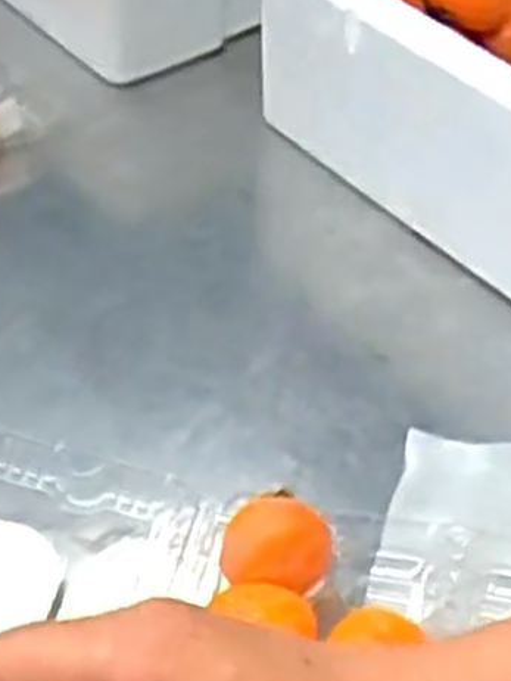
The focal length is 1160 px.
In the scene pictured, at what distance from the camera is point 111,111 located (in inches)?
34.32

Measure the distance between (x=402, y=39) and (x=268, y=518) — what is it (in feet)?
1.055

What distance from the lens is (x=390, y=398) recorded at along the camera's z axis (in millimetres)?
689

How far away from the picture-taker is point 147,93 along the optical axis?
0.884 meters

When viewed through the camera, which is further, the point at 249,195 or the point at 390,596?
the point at 249,195

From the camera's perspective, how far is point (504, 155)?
2.331 ft

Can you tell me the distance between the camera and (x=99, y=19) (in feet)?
3.040

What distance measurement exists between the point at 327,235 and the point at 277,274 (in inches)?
1.97

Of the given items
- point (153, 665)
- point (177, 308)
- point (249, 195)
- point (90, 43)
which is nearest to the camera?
point (153, 665)

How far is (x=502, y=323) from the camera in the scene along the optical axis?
2.440ft

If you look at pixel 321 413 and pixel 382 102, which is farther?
pixel 382 102

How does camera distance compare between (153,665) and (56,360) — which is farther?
(56,360)

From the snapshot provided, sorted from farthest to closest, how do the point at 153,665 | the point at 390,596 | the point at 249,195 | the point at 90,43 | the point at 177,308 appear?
the point at 90,43 > the point at 249,195 > the point at 177,308 > the point at 390,596 > the point at 153,665

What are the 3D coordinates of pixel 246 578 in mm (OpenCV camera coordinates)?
(-4, 113, 546)

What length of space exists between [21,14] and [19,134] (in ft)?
0.540

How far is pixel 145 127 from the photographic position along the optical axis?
2.841 ft

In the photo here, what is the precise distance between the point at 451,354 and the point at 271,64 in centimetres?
25.2

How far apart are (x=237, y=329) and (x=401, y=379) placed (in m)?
0.104

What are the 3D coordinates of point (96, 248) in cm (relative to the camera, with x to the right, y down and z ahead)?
(-10.3, -5.8, 77.6)

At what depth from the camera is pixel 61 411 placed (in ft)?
2.144

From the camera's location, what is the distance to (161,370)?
67.9 centimetres

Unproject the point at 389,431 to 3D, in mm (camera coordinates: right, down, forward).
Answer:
(77, 52, 667)

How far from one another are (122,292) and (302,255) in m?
0.122
